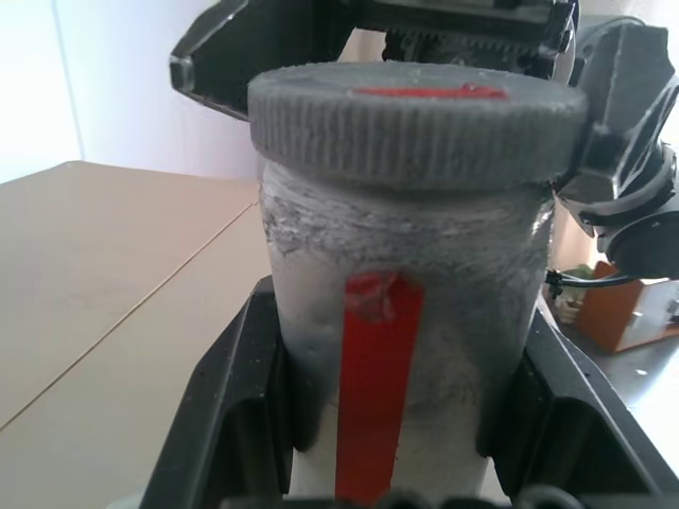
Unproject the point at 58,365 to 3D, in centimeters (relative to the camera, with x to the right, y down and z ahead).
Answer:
(-20.5, 8.1, 30.2)

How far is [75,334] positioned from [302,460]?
33.3cm

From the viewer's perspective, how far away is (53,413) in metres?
0.264

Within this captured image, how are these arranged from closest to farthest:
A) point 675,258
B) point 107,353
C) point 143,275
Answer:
point 675,258 < point 107,353 < point 143,275

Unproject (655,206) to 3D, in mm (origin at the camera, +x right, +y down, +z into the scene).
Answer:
(182, -28, 238)

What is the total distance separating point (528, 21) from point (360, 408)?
8.8cm

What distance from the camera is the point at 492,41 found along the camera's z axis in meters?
0.094

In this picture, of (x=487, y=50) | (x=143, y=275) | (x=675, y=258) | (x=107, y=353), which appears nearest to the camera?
(x=487, y=50)

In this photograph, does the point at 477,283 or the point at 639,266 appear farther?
the point at 639,266

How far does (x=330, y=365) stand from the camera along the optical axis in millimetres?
61

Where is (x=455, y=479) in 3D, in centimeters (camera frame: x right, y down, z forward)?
(2.0, 3.8, 7.0)

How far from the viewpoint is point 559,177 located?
6.2 centimetres

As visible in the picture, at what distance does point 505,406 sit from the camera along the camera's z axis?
2.67 inches

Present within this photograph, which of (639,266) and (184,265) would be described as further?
(184,265)

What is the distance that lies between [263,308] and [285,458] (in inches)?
0.98

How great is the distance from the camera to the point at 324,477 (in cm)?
7.2

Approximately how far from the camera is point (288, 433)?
0.069 metres

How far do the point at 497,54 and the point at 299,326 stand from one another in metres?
0.078

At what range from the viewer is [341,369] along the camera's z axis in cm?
5.9

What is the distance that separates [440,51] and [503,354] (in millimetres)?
75

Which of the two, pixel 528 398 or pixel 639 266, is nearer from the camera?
pixel 528 398

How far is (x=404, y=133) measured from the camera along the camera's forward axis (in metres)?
0.051
